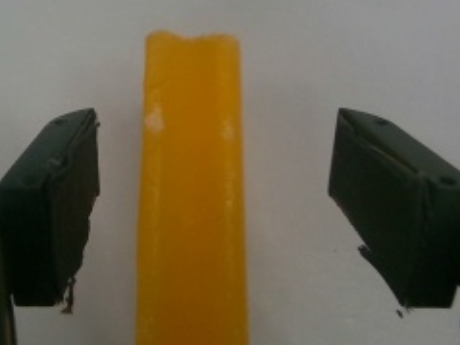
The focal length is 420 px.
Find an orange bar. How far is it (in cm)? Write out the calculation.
Location: (191, 193)
Edges: (139, 188), (243, 188)
Span in the image = 243 − 139 = 104 px
Real span ≈ 2.8 cm
Distance = focal length × real span / span in the image = 420 × 2.8 / 104 = 11.3 cm
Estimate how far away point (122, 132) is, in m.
0.183
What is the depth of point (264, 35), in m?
0.196
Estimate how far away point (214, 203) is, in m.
0.109
